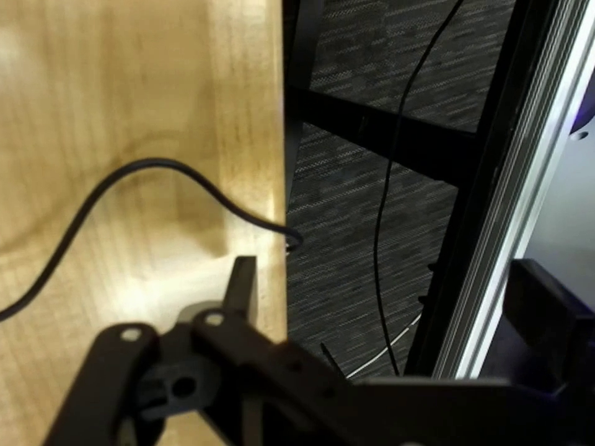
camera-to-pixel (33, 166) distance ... 0.14m
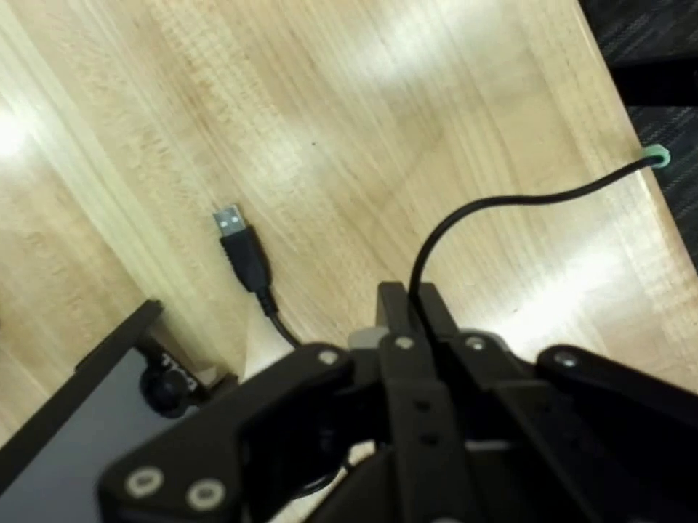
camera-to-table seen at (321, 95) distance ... 0.24m
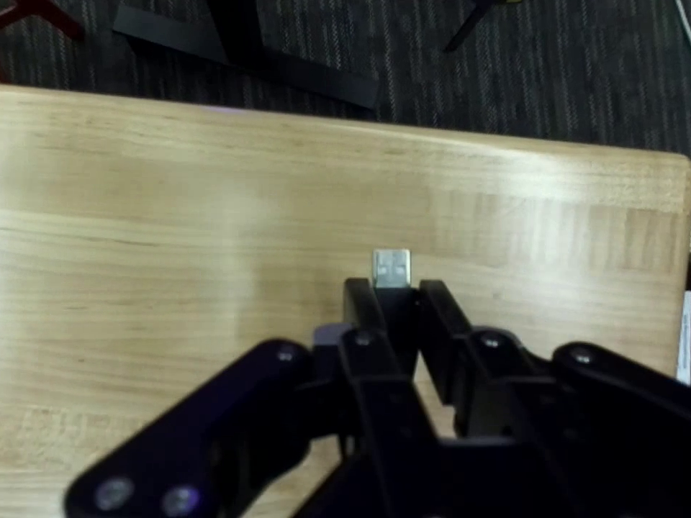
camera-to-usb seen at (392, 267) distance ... 0.17m
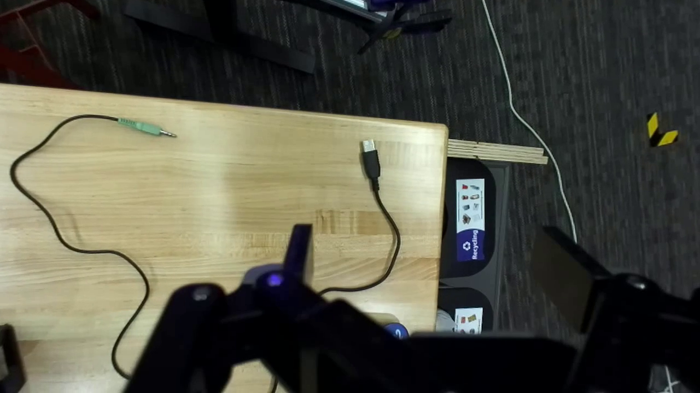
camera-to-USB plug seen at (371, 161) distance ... 0.43m
